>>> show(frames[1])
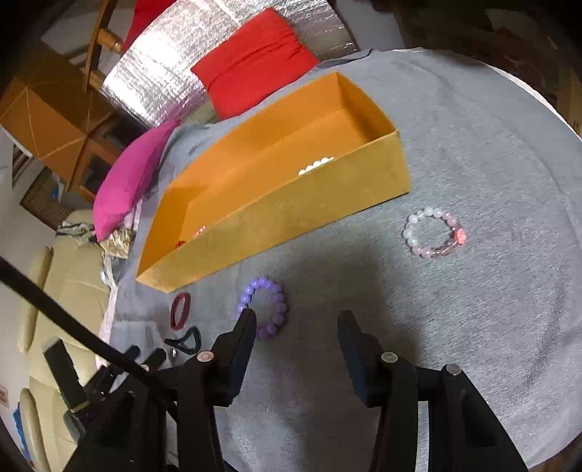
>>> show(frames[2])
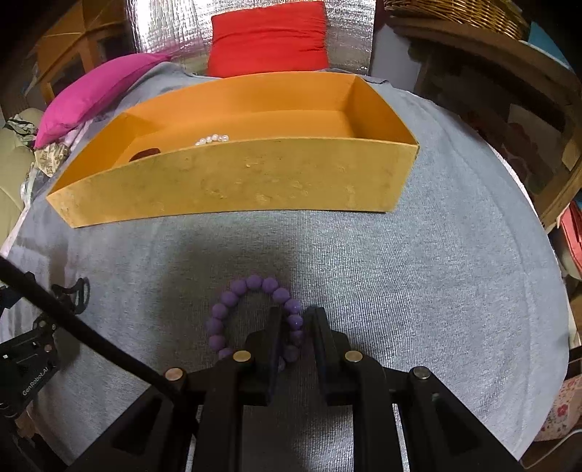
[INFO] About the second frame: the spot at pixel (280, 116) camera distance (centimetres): 25.1
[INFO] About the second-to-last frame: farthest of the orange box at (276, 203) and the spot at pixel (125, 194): spot at pixel (125, 194)
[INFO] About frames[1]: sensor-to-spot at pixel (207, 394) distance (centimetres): 5.9
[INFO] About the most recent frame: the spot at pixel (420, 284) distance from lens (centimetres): 13.2
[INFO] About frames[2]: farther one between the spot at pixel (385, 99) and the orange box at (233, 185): spot at pixel (385, 99)
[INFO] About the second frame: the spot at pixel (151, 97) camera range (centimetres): 35.3
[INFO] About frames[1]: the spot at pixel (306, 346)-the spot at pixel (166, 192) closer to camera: spot at pixel (306, 346)
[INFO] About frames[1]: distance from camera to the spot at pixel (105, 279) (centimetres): 60.2
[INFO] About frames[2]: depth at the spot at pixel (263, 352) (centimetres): 8.3
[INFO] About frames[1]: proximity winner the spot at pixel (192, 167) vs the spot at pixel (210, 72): spot at pixel (192, 167)
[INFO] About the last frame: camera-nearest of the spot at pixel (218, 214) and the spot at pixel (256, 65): spot at pixel (218, 214)
